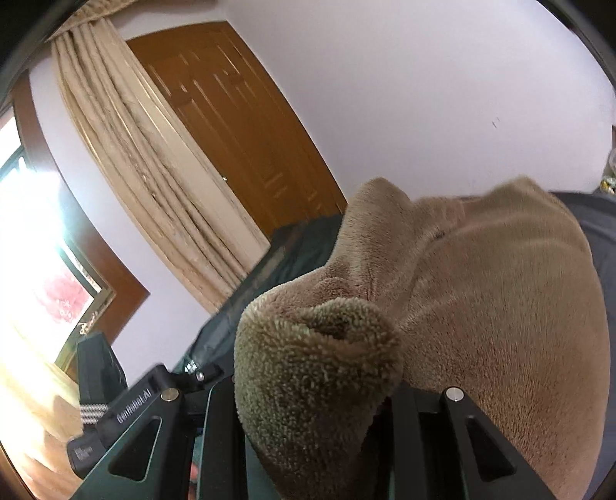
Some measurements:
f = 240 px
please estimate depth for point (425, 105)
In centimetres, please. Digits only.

100.8

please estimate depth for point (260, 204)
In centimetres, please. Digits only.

124.3

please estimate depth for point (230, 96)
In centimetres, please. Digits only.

106.0

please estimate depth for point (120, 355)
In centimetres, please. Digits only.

67.9

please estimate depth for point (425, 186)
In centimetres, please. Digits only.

142.1

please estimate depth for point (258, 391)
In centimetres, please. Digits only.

6.4

